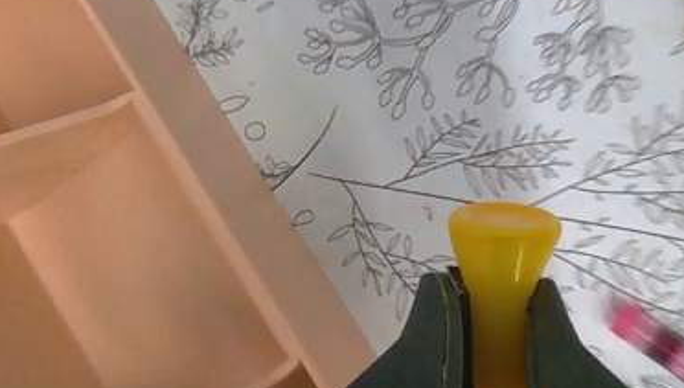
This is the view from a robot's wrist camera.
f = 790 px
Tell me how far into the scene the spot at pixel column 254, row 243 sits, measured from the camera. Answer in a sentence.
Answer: The spot at pixel column 254, row 243 appears at a camera distance of 213 millimeters.
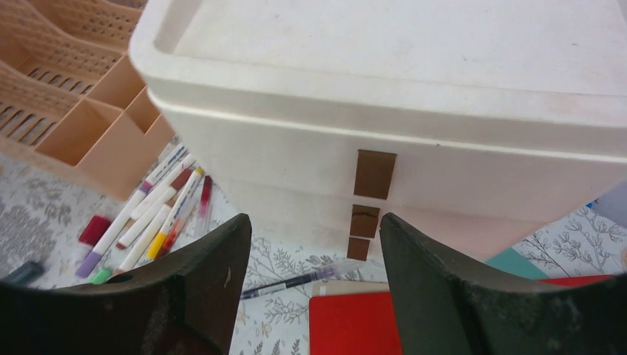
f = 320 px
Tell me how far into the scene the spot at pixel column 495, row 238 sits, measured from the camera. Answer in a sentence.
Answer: The spot at pixel column 495, row 238 appears at a camera distance of 247 millimeters.
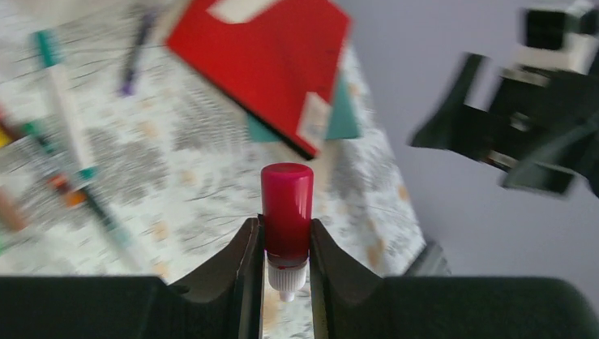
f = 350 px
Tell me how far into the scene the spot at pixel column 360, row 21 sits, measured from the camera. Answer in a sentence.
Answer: The spot at pixel column 360, row 21 appears at a camera distance of 817 millimeters.
